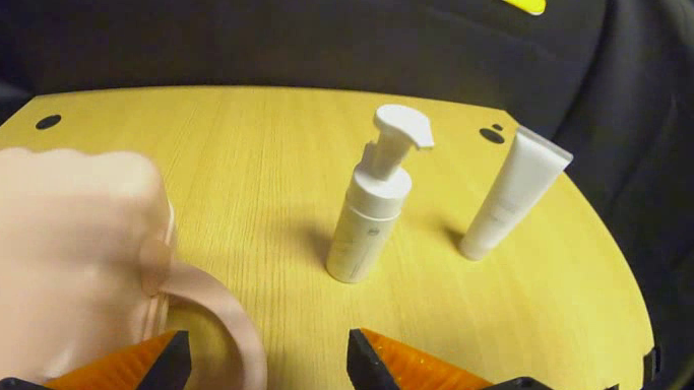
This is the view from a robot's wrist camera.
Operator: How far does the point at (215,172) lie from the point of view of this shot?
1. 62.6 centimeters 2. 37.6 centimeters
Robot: 2.
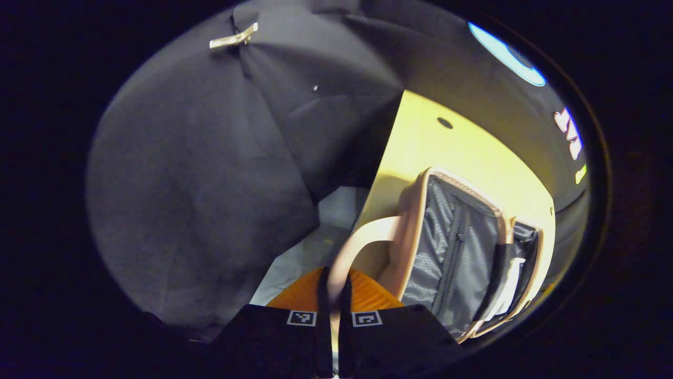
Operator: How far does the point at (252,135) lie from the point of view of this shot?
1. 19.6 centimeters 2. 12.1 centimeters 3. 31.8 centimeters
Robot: 3.
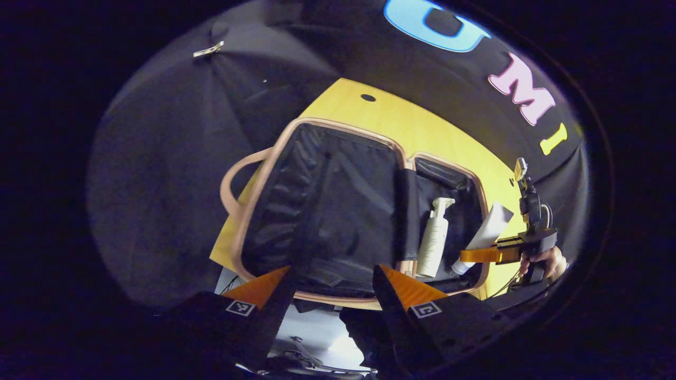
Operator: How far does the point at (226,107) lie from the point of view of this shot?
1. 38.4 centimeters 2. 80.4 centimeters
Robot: 1.
